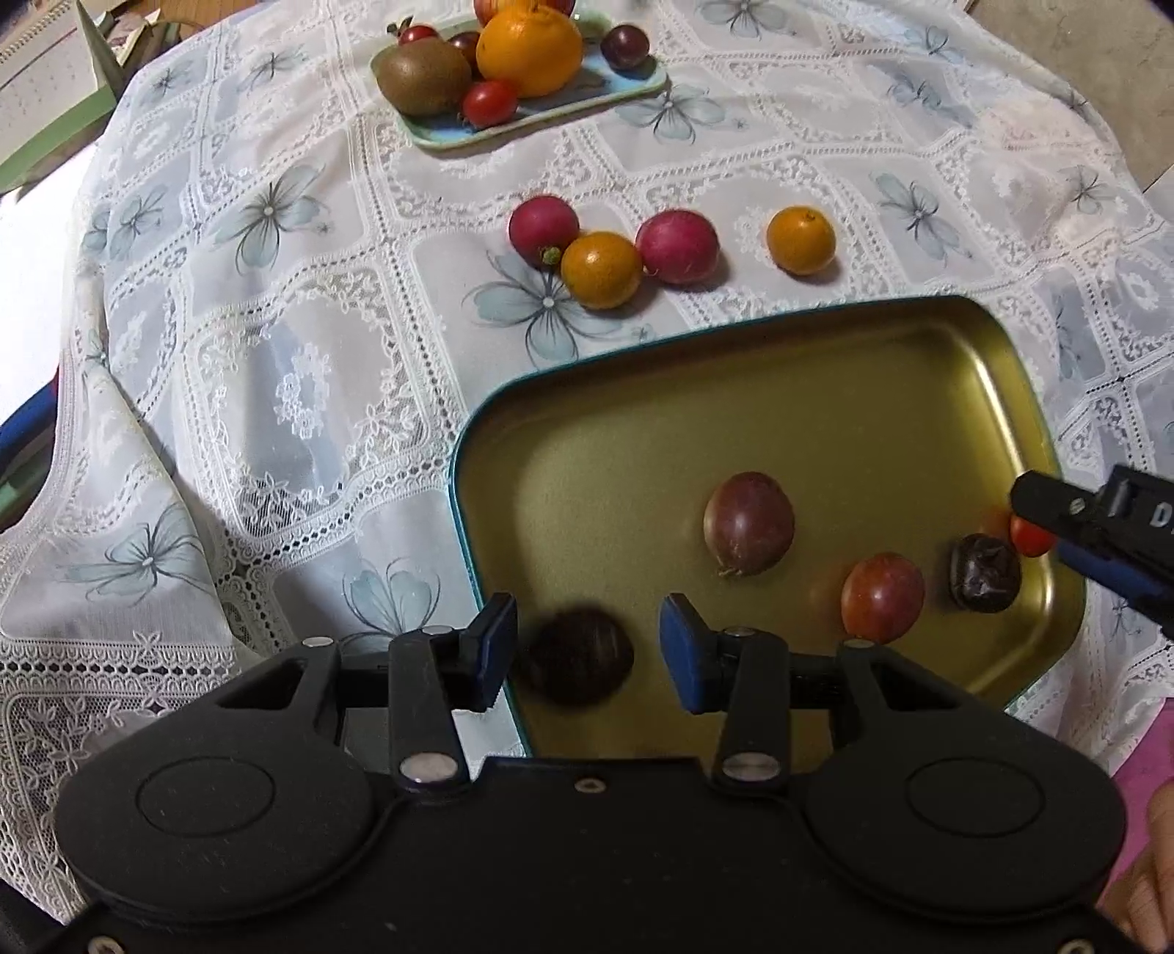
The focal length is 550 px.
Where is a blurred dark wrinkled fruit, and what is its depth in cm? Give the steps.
Location: (577, 665)
Edges: (530, 627), (624, 683)
Apparent size = sqrt((624 - 530)^2 + (683 - 627)^2) = 109 px
True size ≈ 4.4 cm
Depth = focal length * true size / apparent size = 550 * 4.4 / 109 = 22.2 cm
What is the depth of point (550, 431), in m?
0.224
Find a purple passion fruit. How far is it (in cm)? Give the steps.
Location: (749, 523)
Edges: (725, 480), (771, 568)
Apparent size = sqrt((771 - 725)^2 + (568 - 480)^2) = 99 px
True size ≈ 4.0 cm
Depth = focal length * true size / apparent size = 550 * 4.0 / 99 = 22.2 cm
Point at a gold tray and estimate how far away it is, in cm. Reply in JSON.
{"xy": [844, 382], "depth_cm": 25.1}
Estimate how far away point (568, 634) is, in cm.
20.9
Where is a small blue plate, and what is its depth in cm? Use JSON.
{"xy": [441, 136], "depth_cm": 28.6}
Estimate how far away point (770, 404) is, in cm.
24.3
